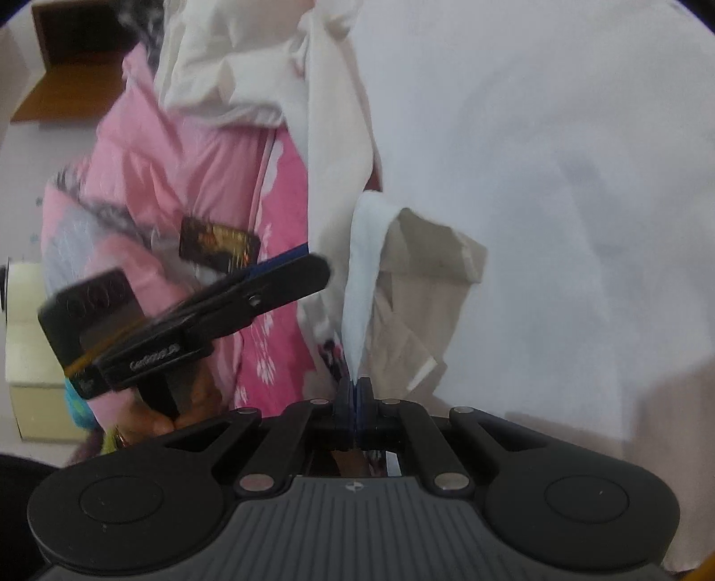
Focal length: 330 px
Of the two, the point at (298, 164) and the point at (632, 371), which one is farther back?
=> the point at (298, 164)
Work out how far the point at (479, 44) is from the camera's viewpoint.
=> 4.5 inches
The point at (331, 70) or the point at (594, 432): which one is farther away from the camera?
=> the point at (331, 70)
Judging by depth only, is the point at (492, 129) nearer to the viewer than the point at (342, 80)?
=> yes
